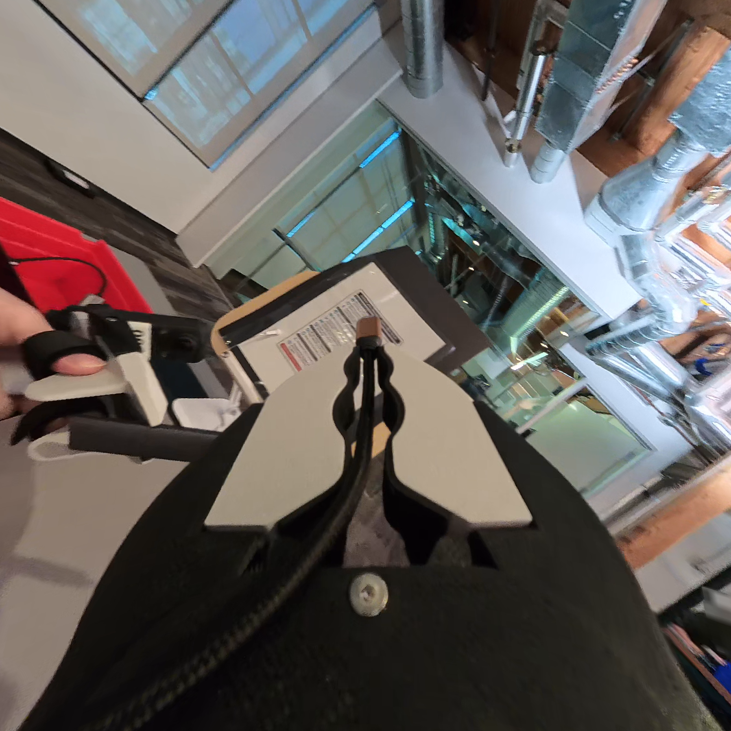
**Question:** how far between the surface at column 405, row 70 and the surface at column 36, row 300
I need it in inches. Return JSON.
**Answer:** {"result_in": 148.6}

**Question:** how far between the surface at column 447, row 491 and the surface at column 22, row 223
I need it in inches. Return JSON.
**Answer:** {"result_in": 25.2}

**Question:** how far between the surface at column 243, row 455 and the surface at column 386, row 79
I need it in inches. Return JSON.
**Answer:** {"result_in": 154.7}

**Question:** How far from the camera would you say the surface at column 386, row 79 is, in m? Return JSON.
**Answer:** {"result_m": 2.997}

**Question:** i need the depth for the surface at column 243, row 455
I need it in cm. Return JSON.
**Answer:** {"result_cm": 7.9}

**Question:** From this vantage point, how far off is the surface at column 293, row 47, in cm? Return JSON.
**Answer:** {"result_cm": 276.1}

